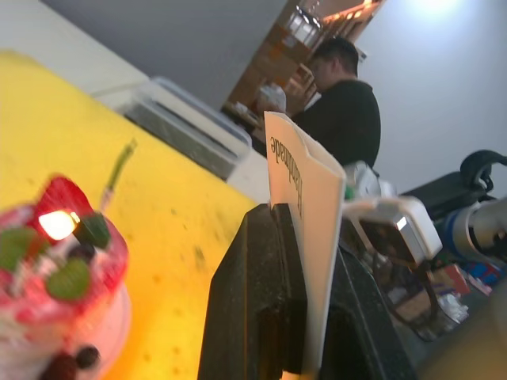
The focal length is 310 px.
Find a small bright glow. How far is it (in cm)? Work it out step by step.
Location: (58, 223)
Edges: (56, 210), (64, 237)
Span in the image = √((64 - 56)² + (237 - 210)²) = 28 px
Real span ≈ 1.6 cm
Distance from the camera = focal length × real span / span in the image = 310 × 1.6 / 28 = 17.7 cm
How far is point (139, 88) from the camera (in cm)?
51.4
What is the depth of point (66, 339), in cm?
17.3
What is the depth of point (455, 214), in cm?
35.2
